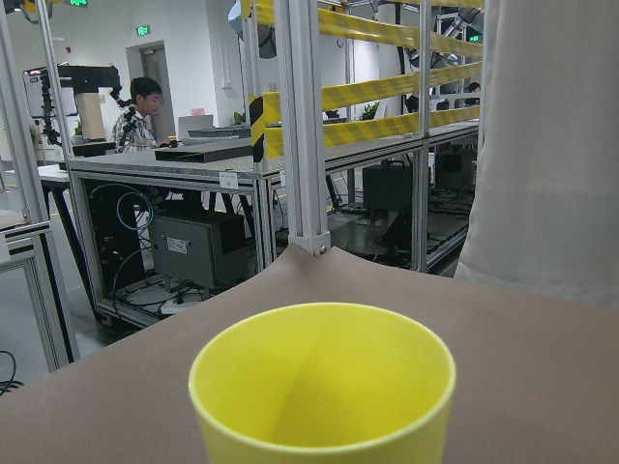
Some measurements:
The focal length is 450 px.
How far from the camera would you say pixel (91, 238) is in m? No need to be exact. 2.14 m.
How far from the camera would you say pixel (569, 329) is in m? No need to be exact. 0.32 m.
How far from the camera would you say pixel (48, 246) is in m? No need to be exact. 0.87 m.
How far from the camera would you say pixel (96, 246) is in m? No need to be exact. 2.17 m.
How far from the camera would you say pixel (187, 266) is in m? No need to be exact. 2.11 m.
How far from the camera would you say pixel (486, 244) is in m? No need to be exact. 0.95 m.
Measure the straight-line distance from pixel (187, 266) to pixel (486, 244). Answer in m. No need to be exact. 1.50 m.
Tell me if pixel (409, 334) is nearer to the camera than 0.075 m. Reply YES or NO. NO.
